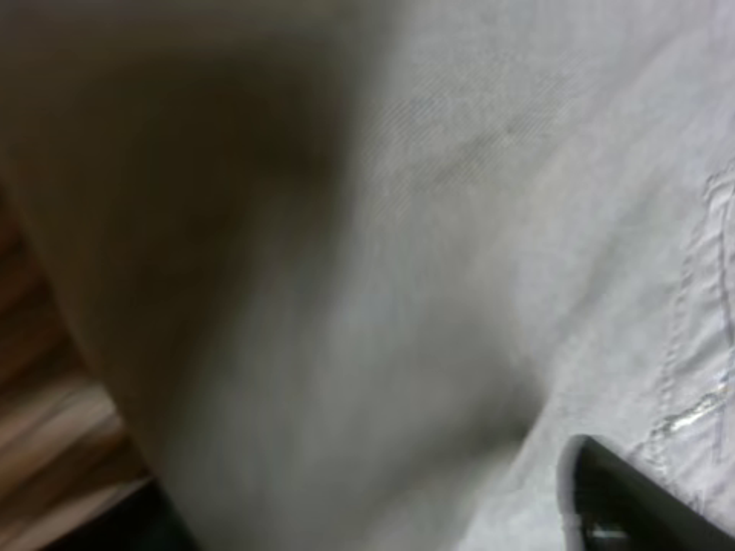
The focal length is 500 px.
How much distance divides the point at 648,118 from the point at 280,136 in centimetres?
10.5

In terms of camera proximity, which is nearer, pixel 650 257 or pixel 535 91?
pixel 535 91

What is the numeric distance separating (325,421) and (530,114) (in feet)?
0.276

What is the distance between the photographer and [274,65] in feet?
0.276

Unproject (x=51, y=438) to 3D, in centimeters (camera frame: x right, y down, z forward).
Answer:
(-5.2, 2.7, 8.6)

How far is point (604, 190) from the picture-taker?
0.431 feet

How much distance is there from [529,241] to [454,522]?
0.084m

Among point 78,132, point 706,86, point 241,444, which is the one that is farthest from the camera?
point 706,86

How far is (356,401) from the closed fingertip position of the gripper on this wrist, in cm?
2.1

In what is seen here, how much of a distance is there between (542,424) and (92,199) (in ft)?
0.427

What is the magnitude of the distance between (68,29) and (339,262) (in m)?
0.055

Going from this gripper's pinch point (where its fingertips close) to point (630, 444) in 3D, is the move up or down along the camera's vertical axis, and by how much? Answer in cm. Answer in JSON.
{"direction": "down", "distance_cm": 2.7}

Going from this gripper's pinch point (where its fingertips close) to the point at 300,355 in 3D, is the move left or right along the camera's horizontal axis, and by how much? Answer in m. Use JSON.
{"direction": "left", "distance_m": 0.021}

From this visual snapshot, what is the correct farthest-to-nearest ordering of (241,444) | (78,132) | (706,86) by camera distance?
(706,86) → (241,444) → (78,132)

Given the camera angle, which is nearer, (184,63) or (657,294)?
(184,63)

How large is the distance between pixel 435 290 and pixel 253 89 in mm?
57

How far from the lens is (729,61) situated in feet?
0.461

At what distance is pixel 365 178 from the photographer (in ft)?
0.318

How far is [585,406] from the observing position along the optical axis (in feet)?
0.509

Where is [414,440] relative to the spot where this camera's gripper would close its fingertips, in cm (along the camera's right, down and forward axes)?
(0.4, 0.7, 2.9)

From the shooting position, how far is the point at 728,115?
0.482ft

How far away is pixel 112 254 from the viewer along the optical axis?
83 mm

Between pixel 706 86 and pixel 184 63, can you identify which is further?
pixel 706 86

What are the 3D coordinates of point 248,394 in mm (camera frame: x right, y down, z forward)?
(-23, 23, 100)

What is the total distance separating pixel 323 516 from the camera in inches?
4.63

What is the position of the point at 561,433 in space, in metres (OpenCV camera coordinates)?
(0.062, 0.050, 0.152)

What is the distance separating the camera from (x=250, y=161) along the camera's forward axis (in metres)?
0.087
